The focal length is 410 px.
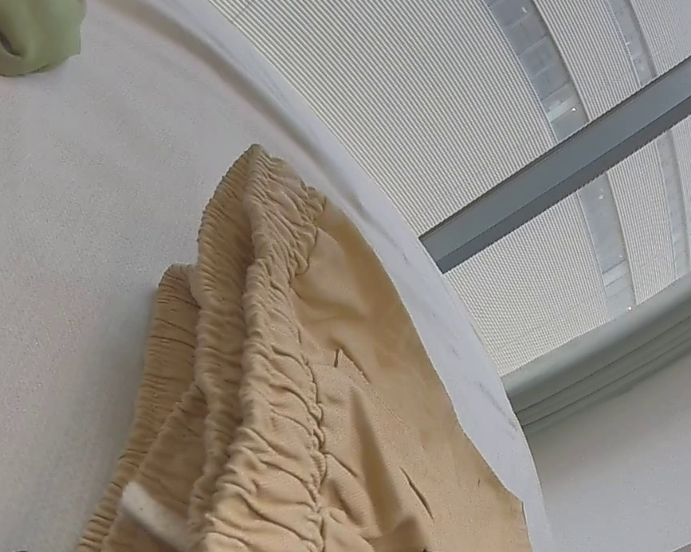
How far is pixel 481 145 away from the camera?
138.9 centimetres

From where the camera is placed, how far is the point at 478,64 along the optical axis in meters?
1.231

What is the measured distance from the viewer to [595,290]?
5.384 ft

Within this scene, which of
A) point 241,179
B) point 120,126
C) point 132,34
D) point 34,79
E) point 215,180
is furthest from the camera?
point 132,34

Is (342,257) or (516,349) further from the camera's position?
(516,349)

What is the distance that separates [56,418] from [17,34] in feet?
0.562

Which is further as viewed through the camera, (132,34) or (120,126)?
(132,34)

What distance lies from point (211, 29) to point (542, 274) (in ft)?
4.611

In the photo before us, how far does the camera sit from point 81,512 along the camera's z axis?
72 mm

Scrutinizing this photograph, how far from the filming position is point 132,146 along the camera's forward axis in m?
0.188

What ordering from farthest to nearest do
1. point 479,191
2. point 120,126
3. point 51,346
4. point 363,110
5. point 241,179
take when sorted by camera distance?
point 479,191 → point 363,110 → point 120,126 → point 241,179 → point 51,346

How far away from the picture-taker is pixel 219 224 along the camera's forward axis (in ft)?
0.360

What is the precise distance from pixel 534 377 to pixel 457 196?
83.2cm

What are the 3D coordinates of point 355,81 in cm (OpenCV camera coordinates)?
(5.0, -56.1, 119.6)

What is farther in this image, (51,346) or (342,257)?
(342,257)

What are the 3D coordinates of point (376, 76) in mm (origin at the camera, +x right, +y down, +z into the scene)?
(110, -577, 1199)

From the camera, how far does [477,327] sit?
1684 millimetres

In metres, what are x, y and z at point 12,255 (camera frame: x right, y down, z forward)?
(-0.095, -0.010, 0.096)

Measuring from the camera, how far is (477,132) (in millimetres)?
1360

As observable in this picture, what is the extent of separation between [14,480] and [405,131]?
1.368 meters

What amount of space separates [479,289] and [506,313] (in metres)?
0.189

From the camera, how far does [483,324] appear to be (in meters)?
1.676

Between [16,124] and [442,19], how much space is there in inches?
50.38
